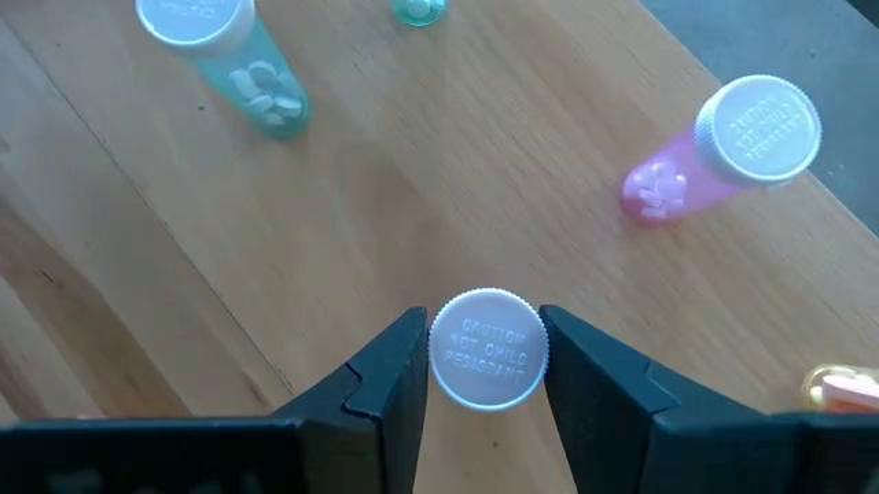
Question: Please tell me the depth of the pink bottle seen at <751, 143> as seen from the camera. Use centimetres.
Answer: 10.2 cm

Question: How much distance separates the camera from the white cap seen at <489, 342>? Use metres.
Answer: 0.096 m

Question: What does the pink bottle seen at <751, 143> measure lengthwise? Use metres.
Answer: 0.061 m

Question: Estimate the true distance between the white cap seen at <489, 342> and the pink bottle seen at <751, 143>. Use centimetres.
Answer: 7.6 cm

